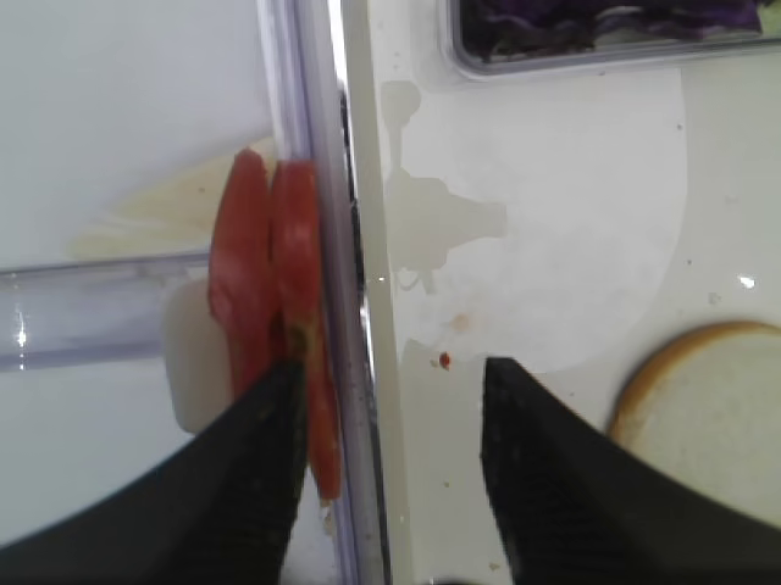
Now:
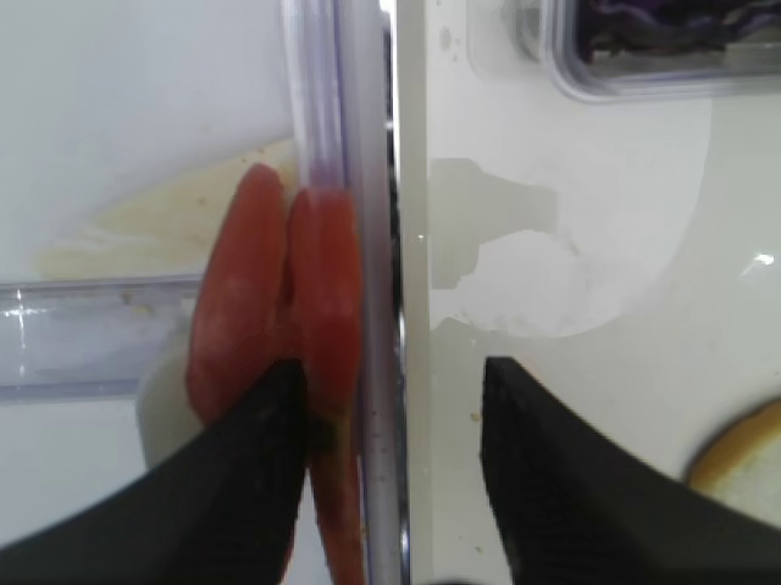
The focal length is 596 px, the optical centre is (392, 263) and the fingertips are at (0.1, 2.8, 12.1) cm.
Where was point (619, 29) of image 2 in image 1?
[513, 37]
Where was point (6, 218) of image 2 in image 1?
[42, 210]
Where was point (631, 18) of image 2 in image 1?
[513, 25]
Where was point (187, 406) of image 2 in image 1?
[208, 315]
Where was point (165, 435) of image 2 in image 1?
[186, 343]
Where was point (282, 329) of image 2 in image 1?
[268, 268]
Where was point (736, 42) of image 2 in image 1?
[597, 38]
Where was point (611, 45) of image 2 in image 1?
[509, 50]
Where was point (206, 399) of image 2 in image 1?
[223, 309]
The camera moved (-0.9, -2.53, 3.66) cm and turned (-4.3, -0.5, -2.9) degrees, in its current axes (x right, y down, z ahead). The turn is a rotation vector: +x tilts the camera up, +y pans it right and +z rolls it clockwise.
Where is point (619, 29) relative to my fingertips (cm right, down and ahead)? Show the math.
Match in image 1: (513, 37)
Lens distortion: small
Without the rotation = (513, 37) rotated by (4.3, 0.5, 2.9) degrees = (535, -9)
Shift in x = 535 − 619 = -84 px
Pixels from centre = 535 − 392 = 143 px
Depth = (focal length × move right − pixels from centre × move ahead) / shift = (596 × (-0.9) − 143 × 3.66) / (-84) = (-536.4 − 523.38) / (-84) = -1059.78 / (-84) = 12.6 cm
Right of the camera = (x − centre x) × depth / focal length = (619 − 392) × 12.6 / 596 = 4.8 cm
Down from the camera = (y − centre y) × depth / focal length = (29 − 263) × 12.6 / 596 = -4.9 cm
Offset = (right, down, depth) − fingertips = (4.8, -4.9, 12.6) − (0.1, 2.8, 12.1) = (4.7, -7.7, 0.5) cm
Between the fingers? no
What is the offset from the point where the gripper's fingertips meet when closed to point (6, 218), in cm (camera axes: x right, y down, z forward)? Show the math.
Match in image 1: (42, 210)
Lens distortion: small
Without the rotation = (42, 210) rotated by (4.3, 0.5, 2.9) degrees = (50, 147)
Shift in y = 147 − 218 = -71 px
Pixels from centre = 147 − 263 = -116 px
Depth = (focal length × move down − pixels from centre × move ahead) / shift = (596 × (-2.53) − (-116) × 3.66) / (-71) = (-1507.88 − (-424.56)) / (-71) = -1083.32 / (-71) = 15.3 cm
Right of the camera ≈ -9.8 cm
Down from the camera ≈ -1.1 cm
Offset = (right, down, depth) − fingertips = (-9.8, -1.1, 15.3) − (0.1, 2.8, 12.1) = (-9.9, -3.9, 3.2) cm
Between the fingers? no
